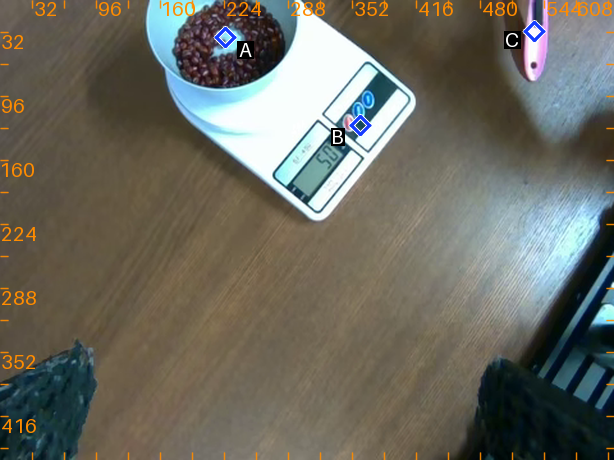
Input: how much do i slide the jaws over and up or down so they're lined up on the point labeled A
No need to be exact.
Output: 60 millimetres to the left, 64 millimetres up.
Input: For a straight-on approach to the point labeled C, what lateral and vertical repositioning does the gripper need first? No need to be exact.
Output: 233 millimetres to the right, 70 millimetres up.
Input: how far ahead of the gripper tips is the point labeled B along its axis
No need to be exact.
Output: About 316 millimetres.
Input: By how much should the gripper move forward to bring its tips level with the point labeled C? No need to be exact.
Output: About 373 millimetres.
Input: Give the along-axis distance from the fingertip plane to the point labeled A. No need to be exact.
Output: About 332 millimetres.
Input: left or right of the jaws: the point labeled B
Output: Right.
